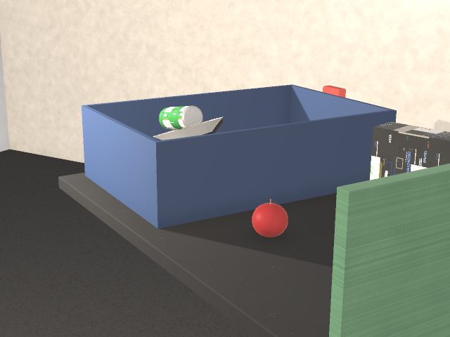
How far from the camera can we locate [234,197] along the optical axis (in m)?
1.411

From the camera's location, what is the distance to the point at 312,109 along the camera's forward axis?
183.4 centimetres

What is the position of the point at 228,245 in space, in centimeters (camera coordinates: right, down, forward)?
(0.7, 13.9, 126.0)

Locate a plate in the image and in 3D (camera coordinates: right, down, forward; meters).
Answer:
(190, 130), at (-0.073, -0.081, 1.502)

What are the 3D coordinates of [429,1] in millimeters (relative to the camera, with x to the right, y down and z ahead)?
(1064, -873, 3645)

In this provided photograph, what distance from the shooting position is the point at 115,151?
1.470 metres

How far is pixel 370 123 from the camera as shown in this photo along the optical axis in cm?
155.3

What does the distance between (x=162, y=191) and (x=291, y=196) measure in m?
0.307

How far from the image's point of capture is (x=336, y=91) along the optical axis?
298.2 centimetres

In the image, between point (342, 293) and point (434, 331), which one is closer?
point (342, 293)

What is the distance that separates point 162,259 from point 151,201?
0.154 metres

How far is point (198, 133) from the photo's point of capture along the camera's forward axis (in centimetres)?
151.8

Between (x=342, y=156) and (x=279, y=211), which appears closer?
(x=279, y=211)

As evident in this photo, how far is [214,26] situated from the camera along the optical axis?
432.6cm

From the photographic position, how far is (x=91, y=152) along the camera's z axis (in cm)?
160.1

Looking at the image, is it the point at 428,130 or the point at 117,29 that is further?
the point at 117,29

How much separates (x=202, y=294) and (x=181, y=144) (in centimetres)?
32.0

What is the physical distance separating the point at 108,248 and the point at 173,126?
2133mm
